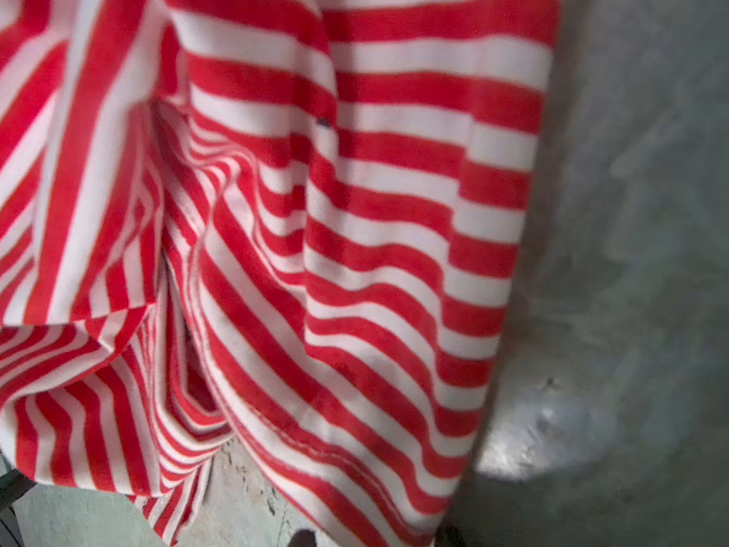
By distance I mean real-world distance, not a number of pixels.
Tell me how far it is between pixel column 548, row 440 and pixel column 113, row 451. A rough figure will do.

13 centimeters

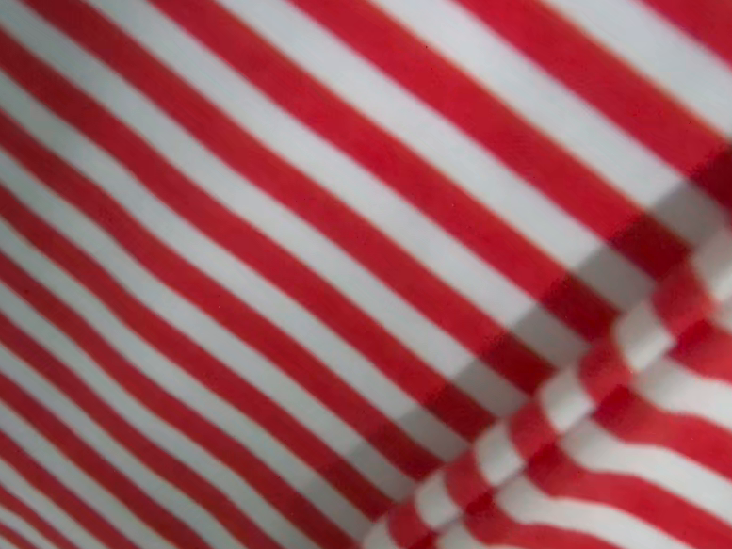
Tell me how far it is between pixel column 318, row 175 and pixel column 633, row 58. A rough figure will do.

3 centimeters

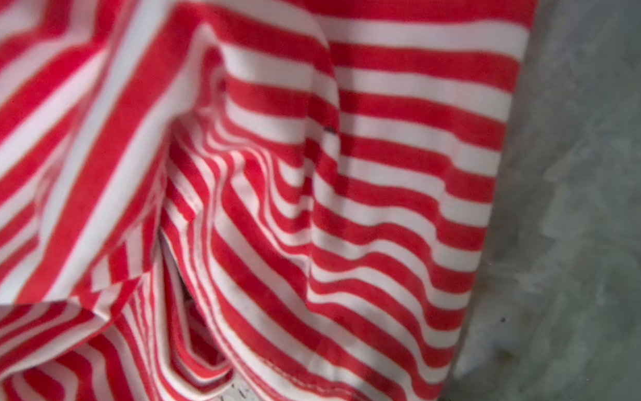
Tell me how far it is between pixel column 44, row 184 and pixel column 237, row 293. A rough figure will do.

5 centimeters

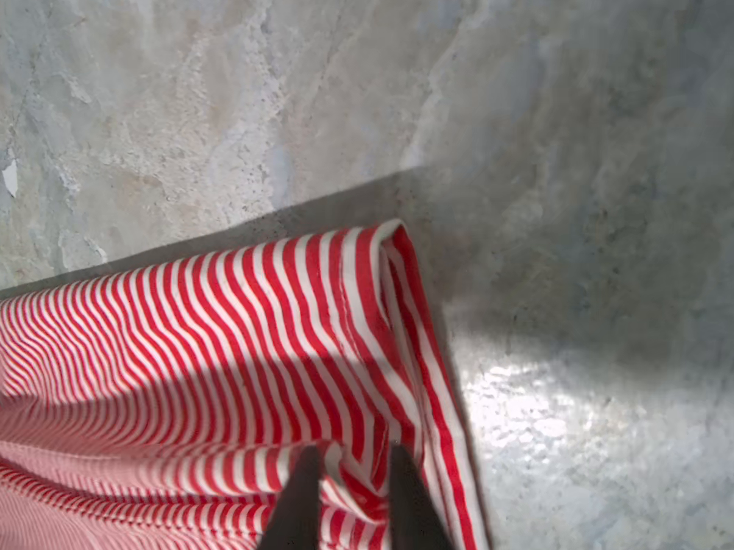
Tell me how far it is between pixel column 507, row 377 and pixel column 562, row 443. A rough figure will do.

2 centimeters

